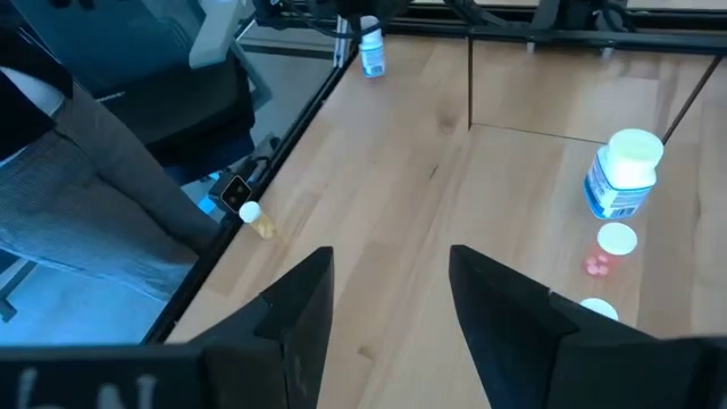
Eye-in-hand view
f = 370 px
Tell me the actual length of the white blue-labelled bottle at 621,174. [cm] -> 9.0
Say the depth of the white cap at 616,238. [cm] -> 29.5
